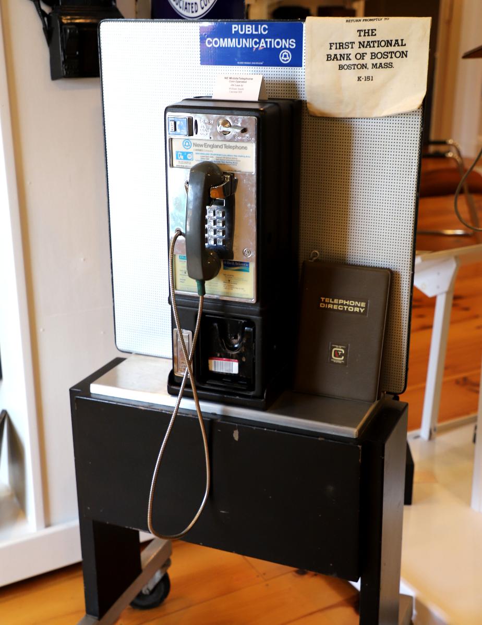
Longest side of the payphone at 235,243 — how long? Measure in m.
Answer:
Best guess, 0.528 m.
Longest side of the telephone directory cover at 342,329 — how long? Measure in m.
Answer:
Best guess, 0.241 m.
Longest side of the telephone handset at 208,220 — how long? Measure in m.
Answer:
Best guess, 0.226 m.
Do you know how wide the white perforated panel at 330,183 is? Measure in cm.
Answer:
61.3 cm
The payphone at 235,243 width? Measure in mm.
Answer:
Roughly 220 mm.
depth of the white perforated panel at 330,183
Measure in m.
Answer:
2.069 m.
